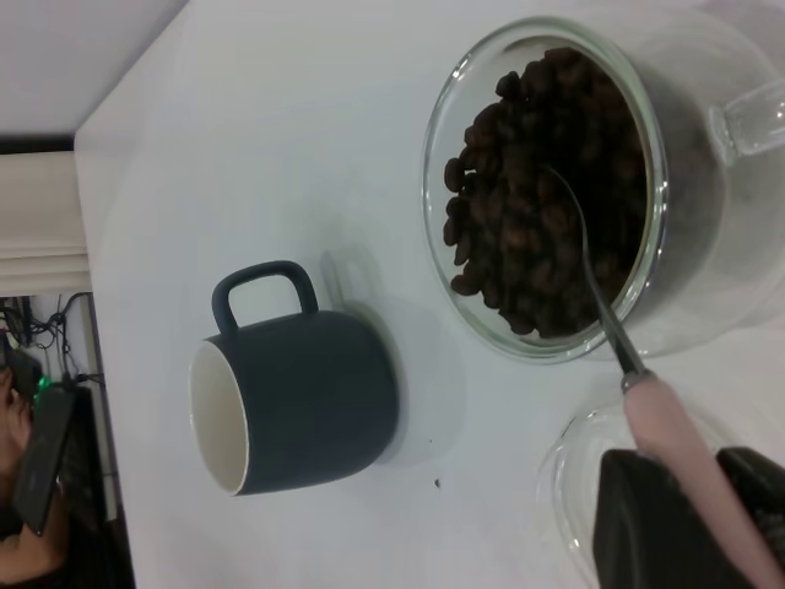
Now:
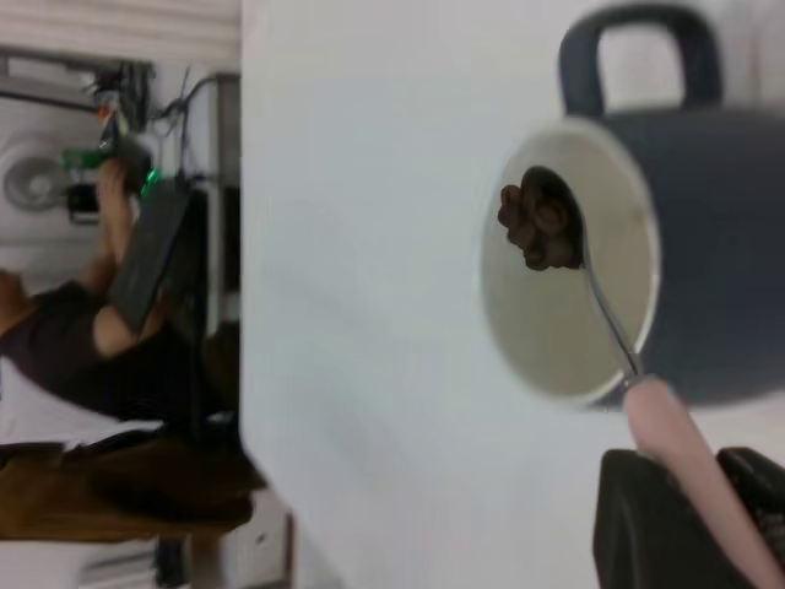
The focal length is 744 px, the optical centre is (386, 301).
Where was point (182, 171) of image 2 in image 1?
[67, 373]
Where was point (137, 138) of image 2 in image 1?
[26, 350]
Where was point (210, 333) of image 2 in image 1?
[111, 517]
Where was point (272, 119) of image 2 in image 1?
[120, 328]
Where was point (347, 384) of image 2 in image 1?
[200, 529]
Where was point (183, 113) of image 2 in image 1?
[61, 324]
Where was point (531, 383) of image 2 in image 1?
[223, 486]
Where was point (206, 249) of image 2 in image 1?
[96, 441]
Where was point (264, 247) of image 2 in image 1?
[129, 430]
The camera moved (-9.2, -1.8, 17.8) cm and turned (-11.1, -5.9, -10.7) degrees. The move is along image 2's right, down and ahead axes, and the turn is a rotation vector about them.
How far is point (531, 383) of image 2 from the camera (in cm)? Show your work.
Match in image 1: (223, 486)
Lens distortion: small
With the camera's turn undone = (223, 486) rotated by (11.1, 5.9, 10.7) degrees = (288, 312)
Shift in x = 288 - 531 = -243 px
Pixels from centre = 288 - 386 = -98 px
Depth = (focal length * move right - pixels from centre * move ahead) / shift = (744 * (-9.2) - (-98) * 17.8) / (-243) = (-6844.8 - (-1744.4)) / (-243) = -5100.4 / (-243) = 21.0 cm
